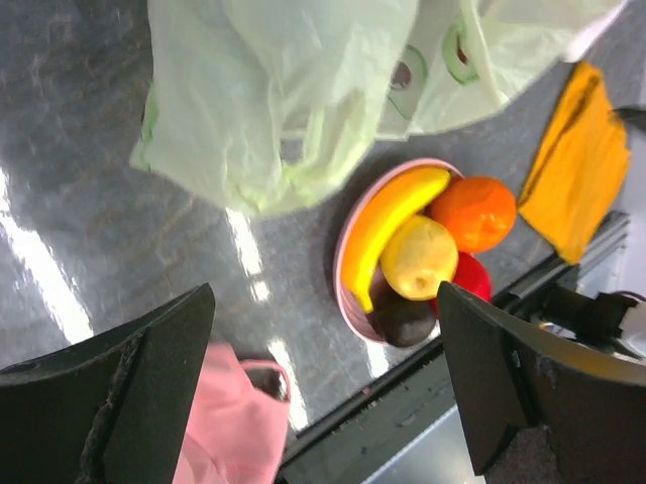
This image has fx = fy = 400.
The distance separating the surface at (598,319) and the surface at (94,21) is roughly 26.8 inches.
Between the surface at (598,319) and the surface at (94,21), the one that lies farther from the camera is the surface at (598,319).
The straight-line distance between the surface at (417,117) and the surface at (381,239) is 4.4 inches.
Judging by eye, the surface at (30,115) is 8.8 inches from the camera.
The surface at (101,55) has a depth from the camera of 9.2 inches.
Looking through the camera, the surface at (381,239) is about 14.0 inches away.
The range from the camera to the surface at (2,119) is 8.6 inches.
